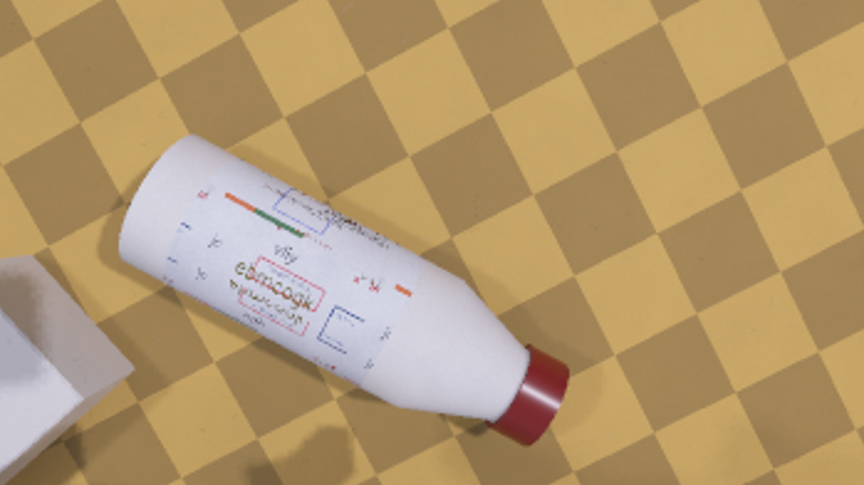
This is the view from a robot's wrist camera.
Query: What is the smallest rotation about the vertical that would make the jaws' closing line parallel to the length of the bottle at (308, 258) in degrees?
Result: 27
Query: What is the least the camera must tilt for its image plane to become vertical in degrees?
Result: 87
